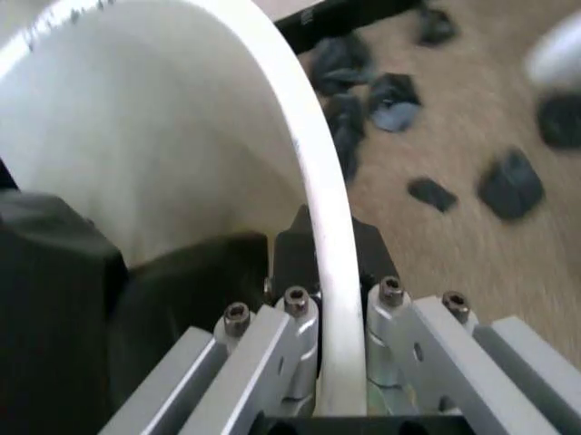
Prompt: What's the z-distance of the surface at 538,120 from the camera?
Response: 0.319 m

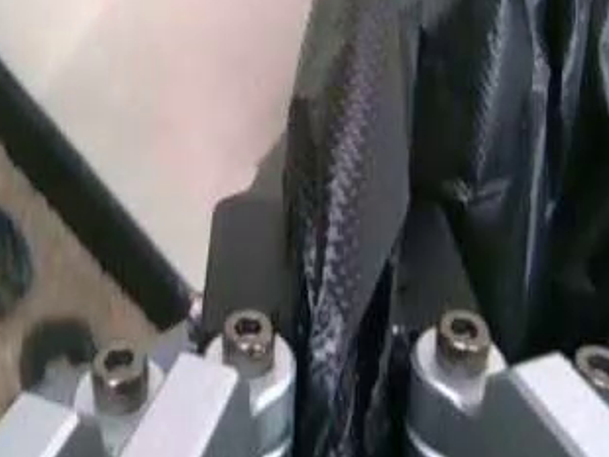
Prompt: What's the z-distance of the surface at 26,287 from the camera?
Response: 0.446 m

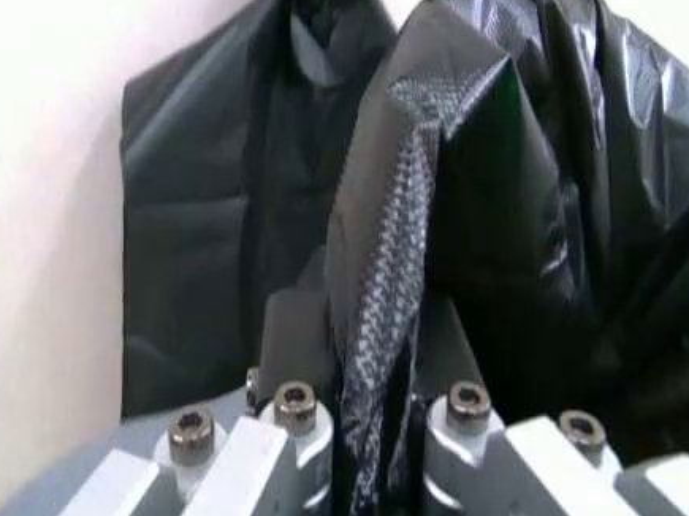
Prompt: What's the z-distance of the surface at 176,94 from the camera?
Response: 0.308 m

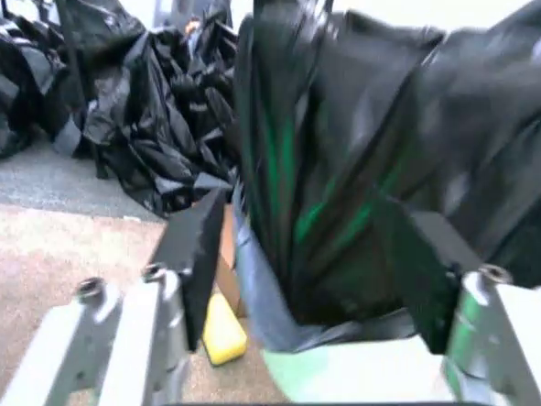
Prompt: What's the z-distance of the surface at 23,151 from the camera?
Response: 0.819 m

